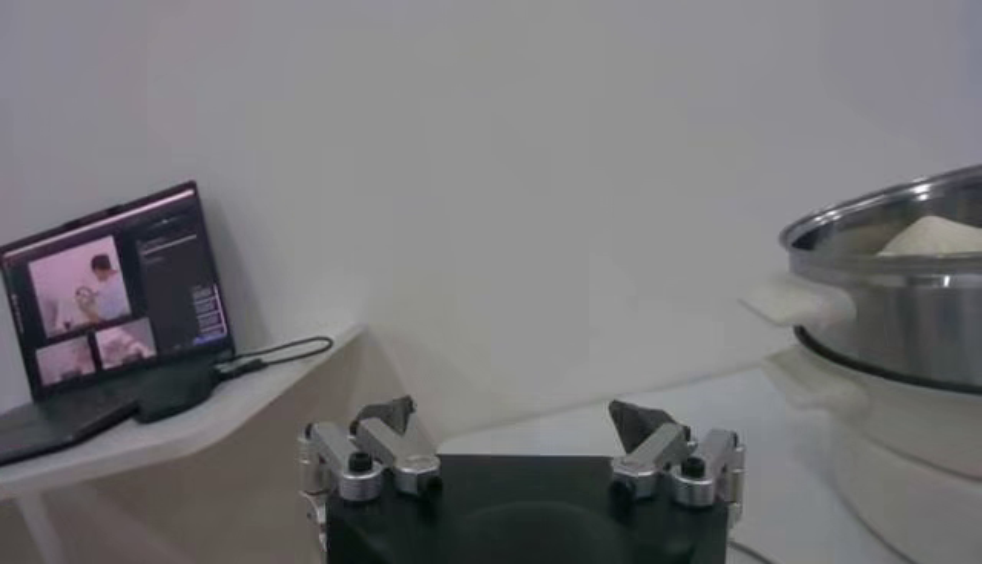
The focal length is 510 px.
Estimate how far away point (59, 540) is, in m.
0.857
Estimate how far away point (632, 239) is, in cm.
65.9
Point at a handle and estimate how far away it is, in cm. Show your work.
Location: (789, 301)
Edges: (743, 298), (852, 303)
Apparent span = sqrt((852 - 743)**2 + (303 - 298)**2) = 109 px
Physical span ~ 6.8 cm
Distance = focal length * physical span / apparent span = 510 * 6.8 / 109 = 31.8 cm
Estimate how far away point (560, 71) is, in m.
0.635
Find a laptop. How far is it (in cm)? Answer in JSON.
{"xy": [111, 279], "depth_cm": 73.5}
